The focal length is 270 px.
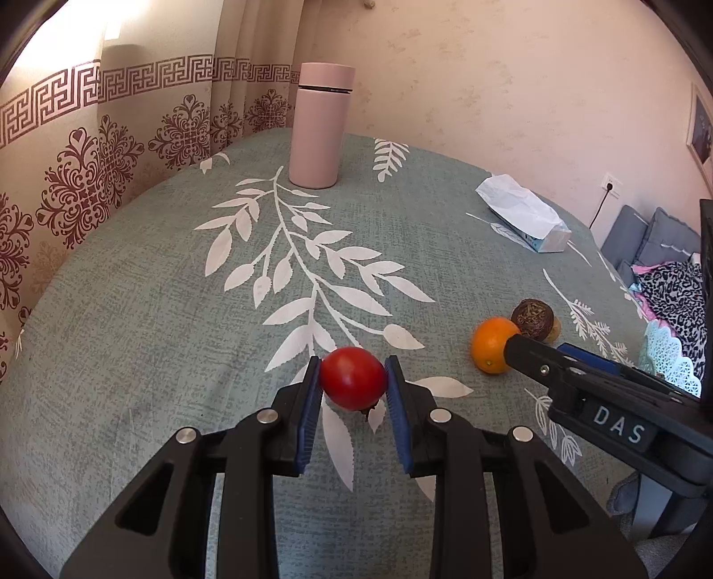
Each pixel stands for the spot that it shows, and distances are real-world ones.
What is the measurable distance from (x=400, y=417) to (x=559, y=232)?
38.6 centimetres

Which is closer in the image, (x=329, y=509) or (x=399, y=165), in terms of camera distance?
(x=329, y=509)

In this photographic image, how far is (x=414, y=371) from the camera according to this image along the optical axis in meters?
0.164

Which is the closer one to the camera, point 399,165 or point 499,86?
point 399,165

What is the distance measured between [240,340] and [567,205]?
4.879 feet

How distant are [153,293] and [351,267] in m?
0.156

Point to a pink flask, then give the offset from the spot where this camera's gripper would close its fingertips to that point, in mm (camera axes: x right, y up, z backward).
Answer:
[321,127], offset (-36, 227, -143)

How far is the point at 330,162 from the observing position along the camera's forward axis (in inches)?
12.34

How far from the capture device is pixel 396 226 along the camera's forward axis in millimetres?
277

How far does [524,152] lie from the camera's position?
88.6cm

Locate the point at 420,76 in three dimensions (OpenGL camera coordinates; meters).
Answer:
(0.250, 0.801, -0.755)

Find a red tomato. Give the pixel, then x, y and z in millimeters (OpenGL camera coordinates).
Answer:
[353,377], at (0, -33, -105)

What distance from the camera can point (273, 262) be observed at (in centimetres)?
20.9

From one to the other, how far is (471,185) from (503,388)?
379 millimetres

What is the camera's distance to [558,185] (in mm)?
947

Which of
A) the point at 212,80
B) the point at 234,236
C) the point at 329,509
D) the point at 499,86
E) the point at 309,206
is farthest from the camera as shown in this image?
the point at 499,86

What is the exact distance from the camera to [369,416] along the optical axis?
0.452ft

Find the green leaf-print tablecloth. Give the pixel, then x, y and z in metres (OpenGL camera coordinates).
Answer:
(156,312), at (-0.129, -0.012, -0.147)

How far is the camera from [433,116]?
0.857m

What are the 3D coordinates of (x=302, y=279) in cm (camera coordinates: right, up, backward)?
(-3.8, 1.1, -20.4)
